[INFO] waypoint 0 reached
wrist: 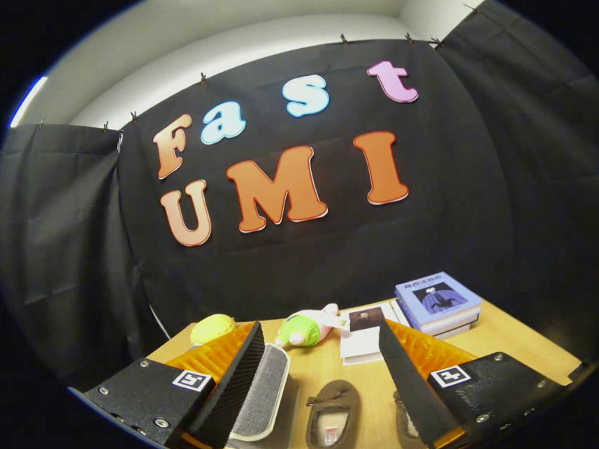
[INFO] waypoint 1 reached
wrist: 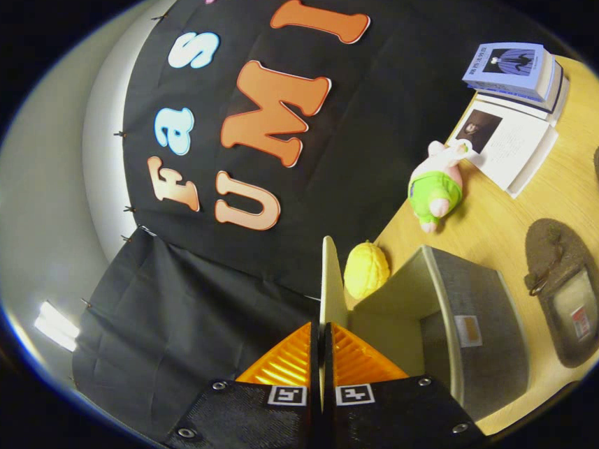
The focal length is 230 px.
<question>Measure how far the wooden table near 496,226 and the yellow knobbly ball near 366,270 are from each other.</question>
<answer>37.2 cm</answer>
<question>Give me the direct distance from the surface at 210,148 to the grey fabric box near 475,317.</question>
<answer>91.4 cm</answer>
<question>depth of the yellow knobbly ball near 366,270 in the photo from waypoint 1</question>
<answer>59.7 cm</answer>
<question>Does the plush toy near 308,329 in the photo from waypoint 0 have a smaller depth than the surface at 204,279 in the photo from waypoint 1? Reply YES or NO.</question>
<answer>YES</answer>
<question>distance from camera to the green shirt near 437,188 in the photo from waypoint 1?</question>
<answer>37.0 cm</answer>
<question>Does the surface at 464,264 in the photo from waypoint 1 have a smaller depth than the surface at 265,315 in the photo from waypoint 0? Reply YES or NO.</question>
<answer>YES</answer>
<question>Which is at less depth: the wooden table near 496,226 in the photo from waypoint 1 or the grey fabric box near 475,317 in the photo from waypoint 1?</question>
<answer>The grey fabric box</answer>
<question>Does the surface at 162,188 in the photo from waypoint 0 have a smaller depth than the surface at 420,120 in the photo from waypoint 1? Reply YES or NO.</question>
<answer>NO</answer>
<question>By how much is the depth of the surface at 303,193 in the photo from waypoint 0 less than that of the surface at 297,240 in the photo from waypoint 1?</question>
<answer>14.2 cm</answer>
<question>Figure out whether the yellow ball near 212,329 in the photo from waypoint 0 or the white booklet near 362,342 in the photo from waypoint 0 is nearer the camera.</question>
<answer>The white booklet</answer>
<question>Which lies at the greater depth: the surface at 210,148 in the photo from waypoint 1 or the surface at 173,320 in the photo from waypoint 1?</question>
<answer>The surface at 173,320 in the photo from waypoint 1</answer>
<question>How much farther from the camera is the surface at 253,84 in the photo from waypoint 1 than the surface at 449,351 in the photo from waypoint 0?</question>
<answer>51.3 cm</answer>
